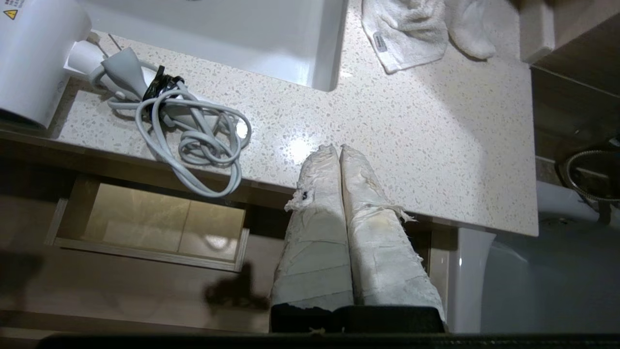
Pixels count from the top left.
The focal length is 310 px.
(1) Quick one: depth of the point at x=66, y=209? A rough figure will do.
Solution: 28 inches
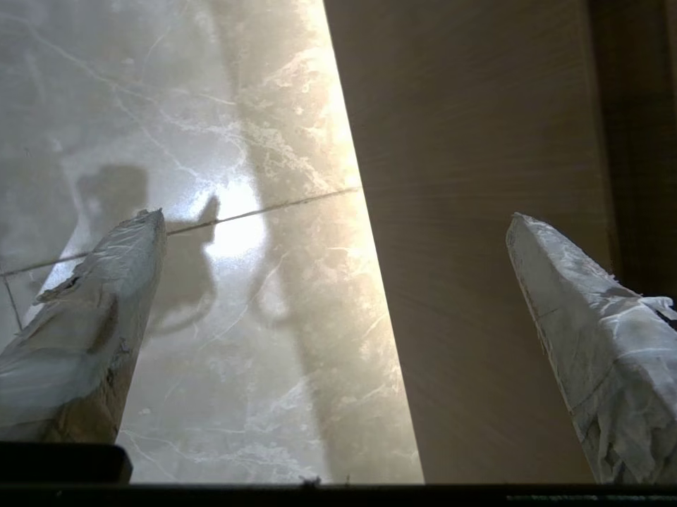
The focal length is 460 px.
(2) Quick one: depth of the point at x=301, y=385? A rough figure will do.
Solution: 26 inches
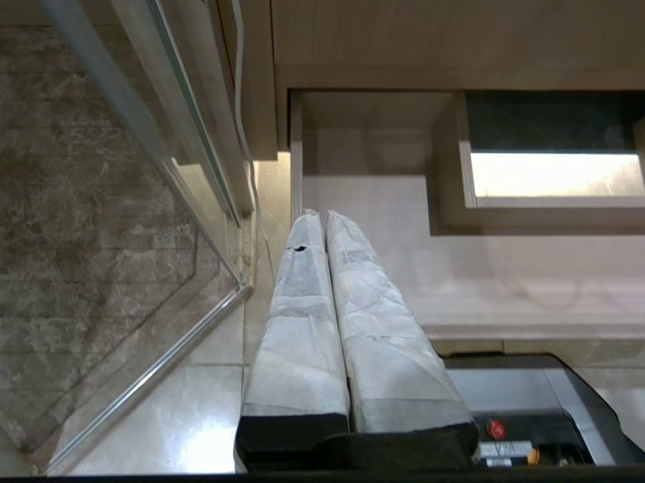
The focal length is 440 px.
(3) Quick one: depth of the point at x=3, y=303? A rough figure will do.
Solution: 31 inches
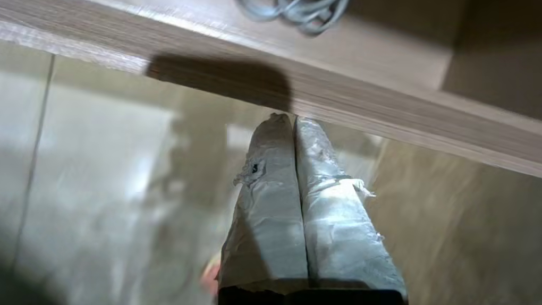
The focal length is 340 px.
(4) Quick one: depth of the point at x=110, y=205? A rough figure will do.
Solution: 21 inches
